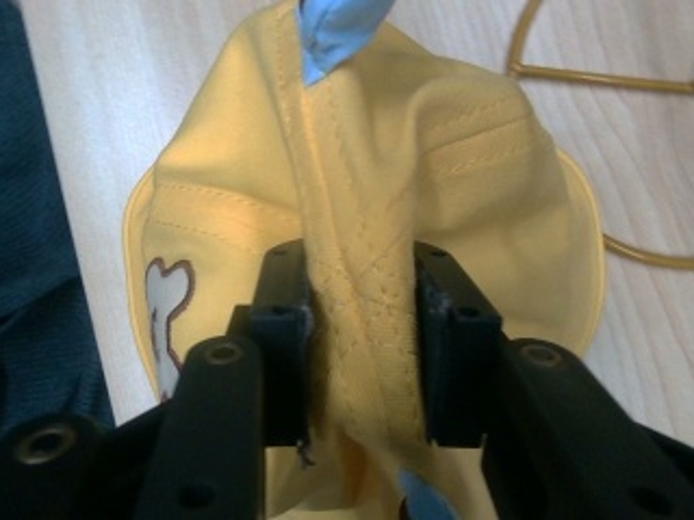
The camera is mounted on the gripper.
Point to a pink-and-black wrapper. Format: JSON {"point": null}
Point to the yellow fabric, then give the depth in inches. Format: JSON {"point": [358, 326], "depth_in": 3.4}
